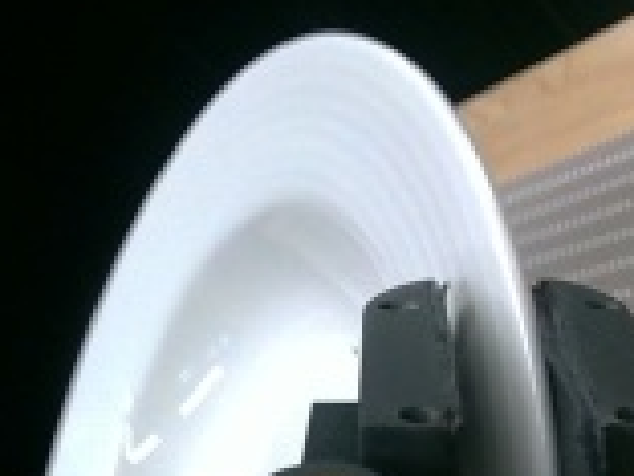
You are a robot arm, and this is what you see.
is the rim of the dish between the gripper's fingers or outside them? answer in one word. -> between
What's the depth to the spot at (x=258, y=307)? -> 21.2 centimeters.
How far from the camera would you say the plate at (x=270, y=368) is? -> 20.9 centimeters.
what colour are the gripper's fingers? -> dark grey or black
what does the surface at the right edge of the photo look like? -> light wood next to a greyish striped area
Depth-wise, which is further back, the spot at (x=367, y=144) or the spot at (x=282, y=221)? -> The spot at (x=282, y=221).
